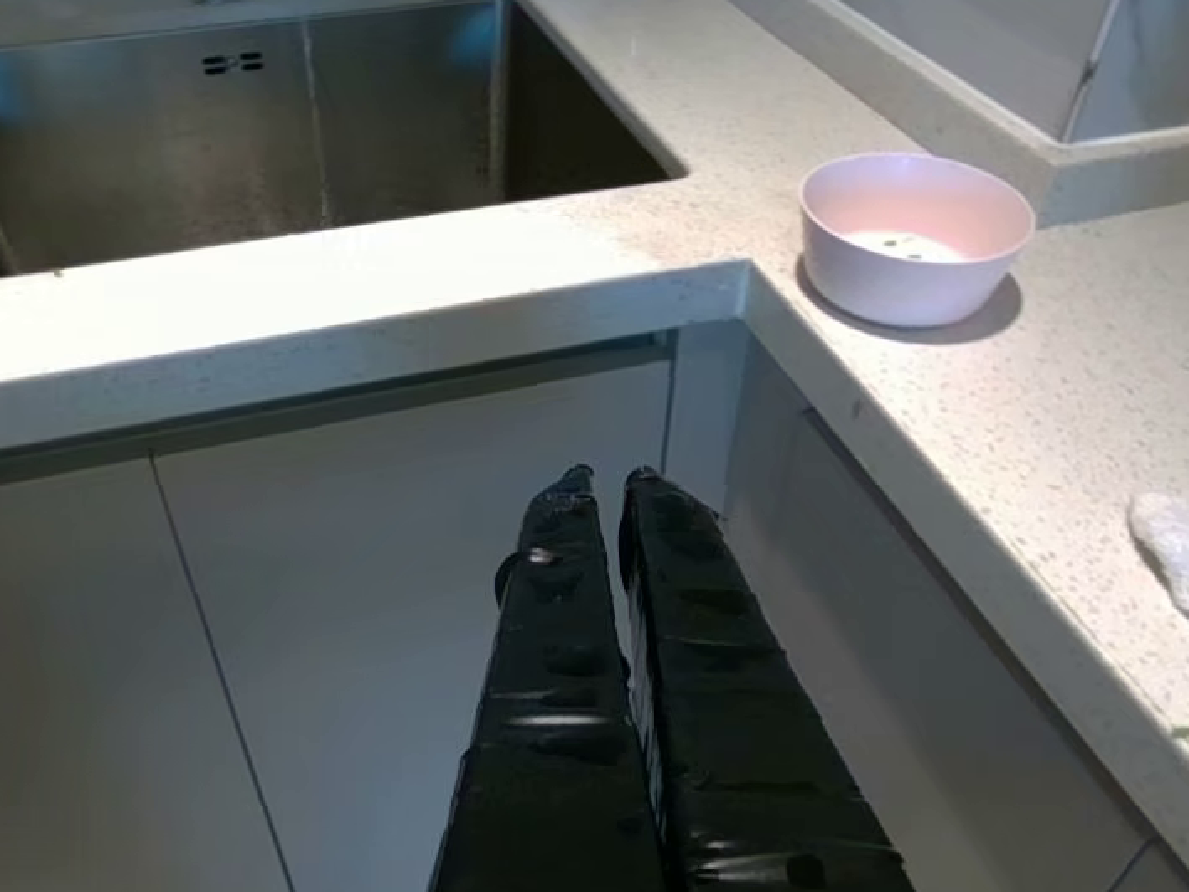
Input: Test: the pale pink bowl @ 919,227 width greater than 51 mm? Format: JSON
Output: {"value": true}
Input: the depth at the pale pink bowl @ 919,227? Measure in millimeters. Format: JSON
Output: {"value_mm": 596}
